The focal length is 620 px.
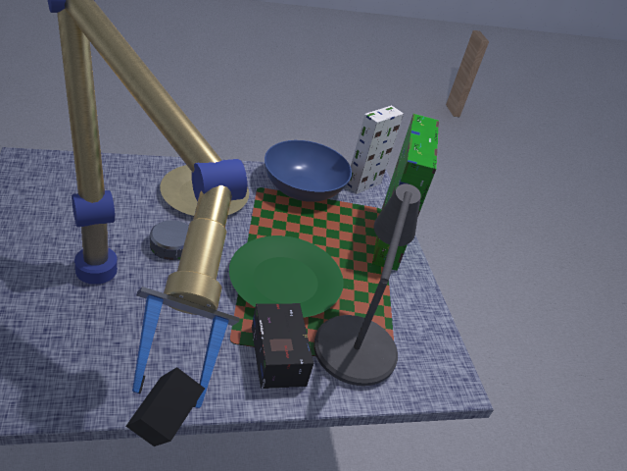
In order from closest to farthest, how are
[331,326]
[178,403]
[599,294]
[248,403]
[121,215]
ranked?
[178,403], [248,403], [331,326], [121,215], [599,294]

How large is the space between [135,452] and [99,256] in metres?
0.734

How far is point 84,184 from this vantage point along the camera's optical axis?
3.207ft

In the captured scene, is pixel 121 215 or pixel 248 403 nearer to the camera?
pixel 248 403

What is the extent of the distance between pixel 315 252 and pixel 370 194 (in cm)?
28.7

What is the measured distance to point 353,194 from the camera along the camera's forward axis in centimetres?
143.9

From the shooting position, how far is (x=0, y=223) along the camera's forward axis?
1.154 metres

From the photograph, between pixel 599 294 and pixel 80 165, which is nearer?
pixel 80 165

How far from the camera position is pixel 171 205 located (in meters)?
1.262

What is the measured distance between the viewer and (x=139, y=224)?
4.015 ft

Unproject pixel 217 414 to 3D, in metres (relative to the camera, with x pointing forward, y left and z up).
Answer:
(0.936, 0.147, -0.272)

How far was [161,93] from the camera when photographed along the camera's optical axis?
0.829m

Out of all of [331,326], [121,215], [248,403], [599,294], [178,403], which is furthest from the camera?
[599,294]

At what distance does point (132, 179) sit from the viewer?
1328 millimetres

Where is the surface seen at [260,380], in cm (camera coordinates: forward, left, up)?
(98.6, 8.6, -23.2)

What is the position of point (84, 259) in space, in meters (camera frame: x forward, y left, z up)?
(1.069, 0.398, -0.042)

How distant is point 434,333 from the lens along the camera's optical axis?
3.777ft

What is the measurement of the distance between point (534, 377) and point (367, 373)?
1211mm

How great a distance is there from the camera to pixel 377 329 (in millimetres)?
1104

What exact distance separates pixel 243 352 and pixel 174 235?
0.280 m

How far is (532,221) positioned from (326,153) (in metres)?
1.581

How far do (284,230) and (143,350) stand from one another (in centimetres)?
64.1

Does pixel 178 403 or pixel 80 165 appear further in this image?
pixel 80 165
